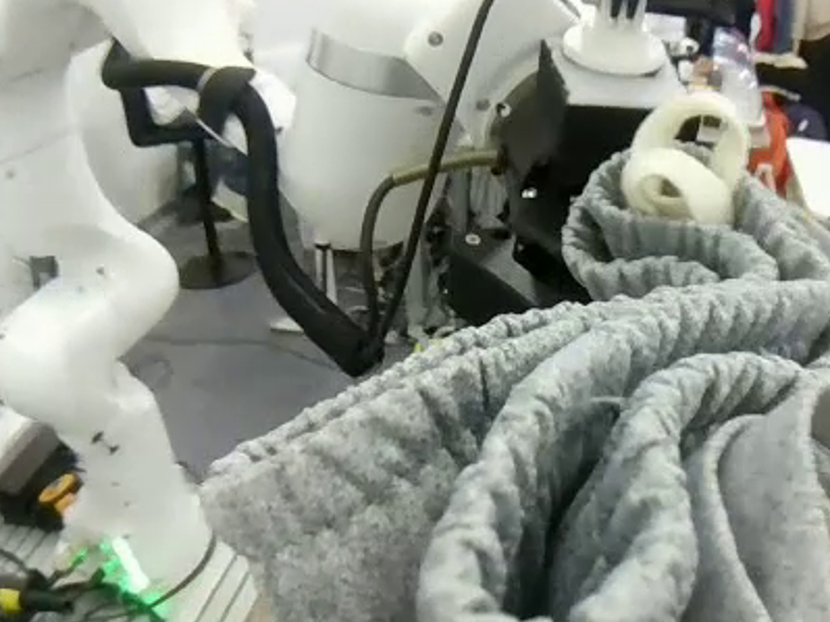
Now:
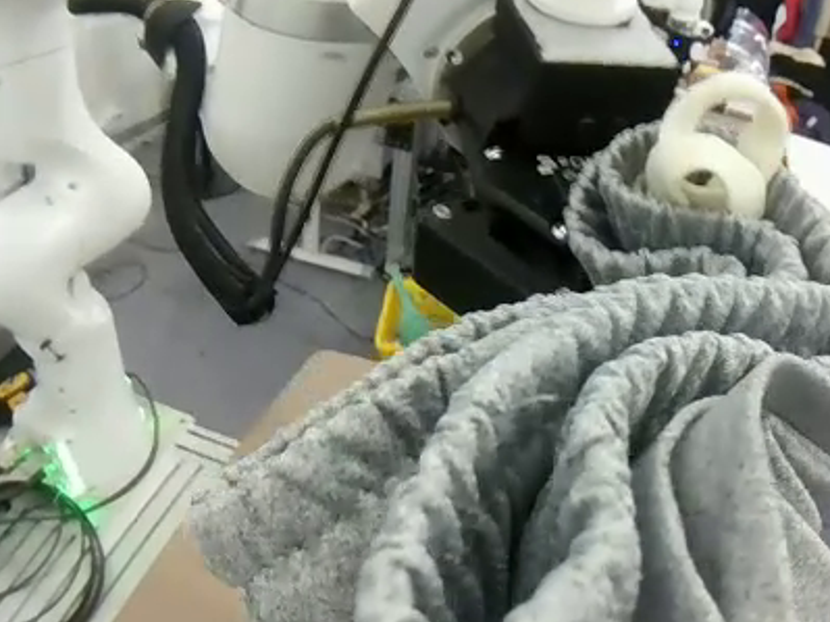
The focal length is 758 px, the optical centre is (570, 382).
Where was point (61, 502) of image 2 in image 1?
[125, 599]
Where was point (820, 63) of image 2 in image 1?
[801, 65]
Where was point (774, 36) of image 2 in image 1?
[753, 46]
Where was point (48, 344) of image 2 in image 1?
[100, 436]
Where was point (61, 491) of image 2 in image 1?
[123, 588]
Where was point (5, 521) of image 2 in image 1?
out of view
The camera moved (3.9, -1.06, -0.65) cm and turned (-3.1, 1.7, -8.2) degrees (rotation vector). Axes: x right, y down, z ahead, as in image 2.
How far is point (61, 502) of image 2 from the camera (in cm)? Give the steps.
Same point in image 1: (125, 599)
Lens distortion: too large to triangulate
Estimated depth ≈ 73.2 cm
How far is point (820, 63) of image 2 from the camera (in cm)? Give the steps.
Same point in image 1: (801, 65)
Lens distortion: too large to triangulate
Estimated depth ≈ 340.8 cm
